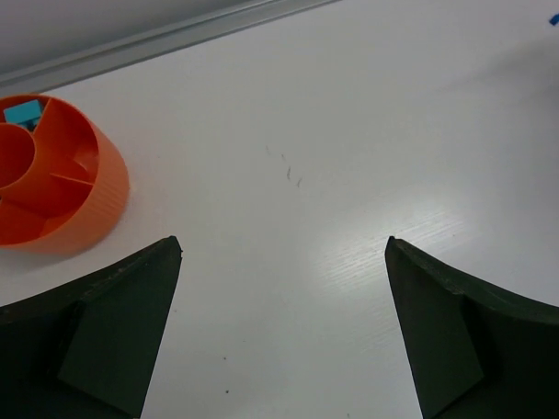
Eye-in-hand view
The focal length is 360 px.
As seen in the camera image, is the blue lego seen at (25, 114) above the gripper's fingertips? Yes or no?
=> Yes.
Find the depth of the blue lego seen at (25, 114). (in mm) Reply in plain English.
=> Its depth is about 343 millimetres.
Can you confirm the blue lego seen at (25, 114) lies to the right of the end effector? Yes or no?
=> No
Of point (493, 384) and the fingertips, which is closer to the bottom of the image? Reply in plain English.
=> Point (493, 384) is nearer the bottom of the image than the fingertips.
